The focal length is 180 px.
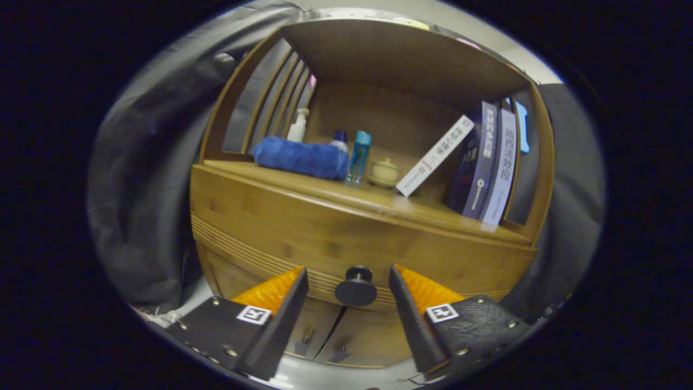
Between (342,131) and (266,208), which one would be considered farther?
(342,131)

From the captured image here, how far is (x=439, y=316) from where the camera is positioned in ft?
0.201

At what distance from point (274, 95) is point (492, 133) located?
0.464 metres

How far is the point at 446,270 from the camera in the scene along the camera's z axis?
0.157 meters

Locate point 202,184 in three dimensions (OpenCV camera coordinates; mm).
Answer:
(-195, -27, 171)

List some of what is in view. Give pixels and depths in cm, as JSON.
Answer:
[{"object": "drawer", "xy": [325, 238], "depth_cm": 16.2}, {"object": "knob", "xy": [355, 288], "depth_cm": 12.6}]

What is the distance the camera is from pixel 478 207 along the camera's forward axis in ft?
0.842

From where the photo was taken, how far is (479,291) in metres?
0.159

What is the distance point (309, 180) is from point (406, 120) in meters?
0.418

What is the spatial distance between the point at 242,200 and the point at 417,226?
18.1cm

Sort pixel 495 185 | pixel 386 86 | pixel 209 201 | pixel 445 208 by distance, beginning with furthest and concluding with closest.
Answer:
pixel 386 86 → pixel 445 208 → pixel 495 185 → pixel 209 201

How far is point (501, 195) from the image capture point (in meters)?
0.220

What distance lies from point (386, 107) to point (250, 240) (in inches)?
21.25

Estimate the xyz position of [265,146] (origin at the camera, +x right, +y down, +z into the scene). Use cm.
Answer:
(-13.9, -10.4, 25.1)

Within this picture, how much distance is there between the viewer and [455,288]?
16.0 cm

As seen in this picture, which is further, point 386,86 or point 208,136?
point 386,86

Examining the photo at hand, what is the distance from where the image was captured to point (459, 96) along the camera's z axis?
1.171 feet

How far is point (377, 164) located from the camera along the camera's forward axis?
1.334 ft
